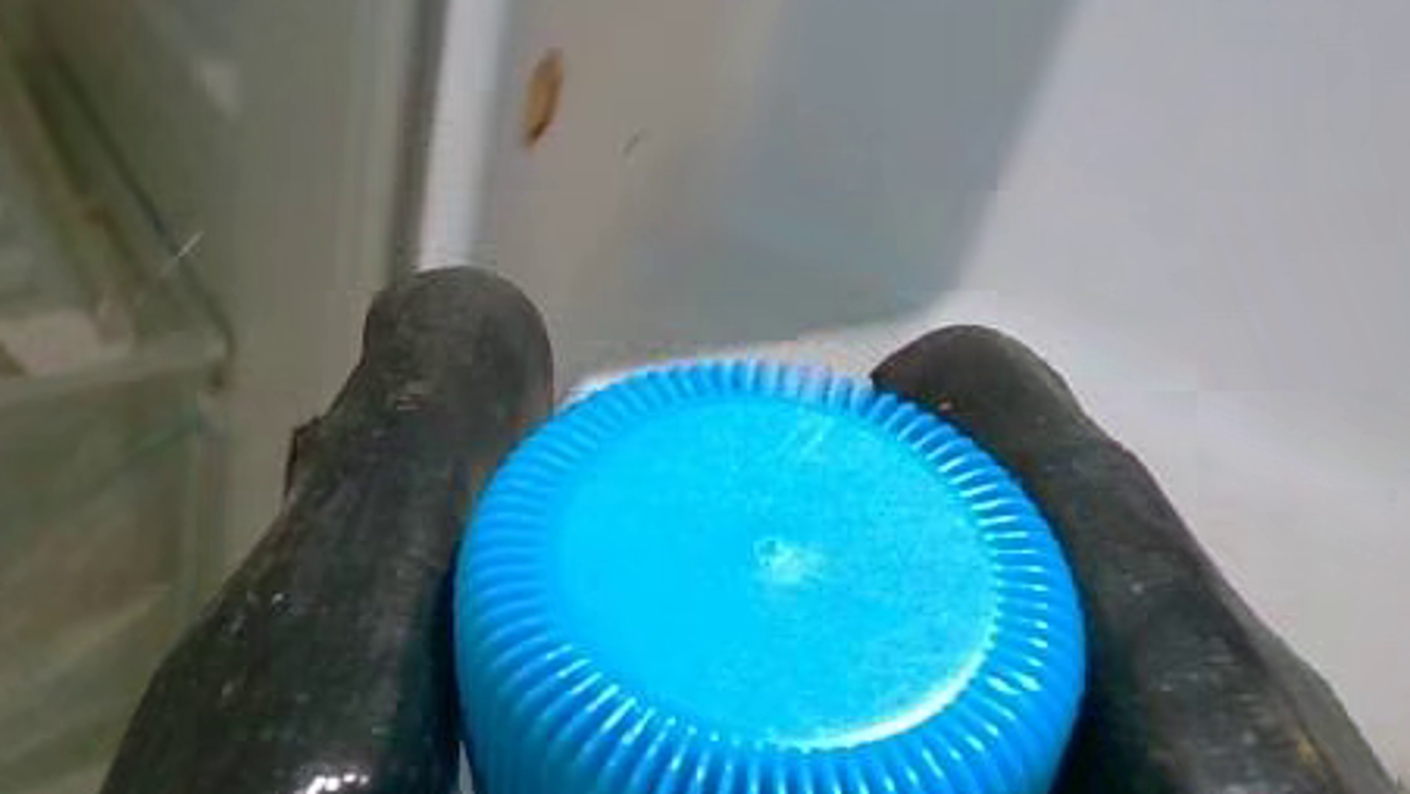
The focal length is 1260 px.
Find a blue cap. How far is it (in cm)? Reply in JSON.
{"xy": [773, 654], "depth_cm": 6.2}
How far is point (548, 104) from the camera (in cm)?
20.3
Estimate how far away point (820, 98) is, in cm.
24.1
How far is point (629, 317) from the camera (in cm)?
24.1
